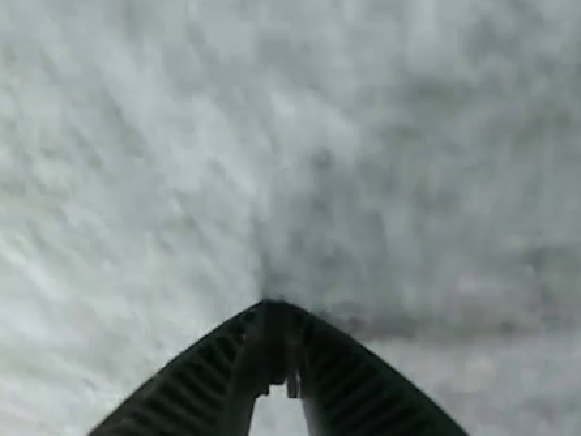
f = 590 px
Q: is the spot at 22,260 nearer to camera compared to the spot at 393,406
(yes/no)
A: No.
Q: whats closer to the camera the spot at 485,41 or the spot at 226,283
A: The spot at 485,41.
Q: Identify the one closer to the camera: the spot at 131,252 or the spot at 509,146.
A: The spot at 509,146.
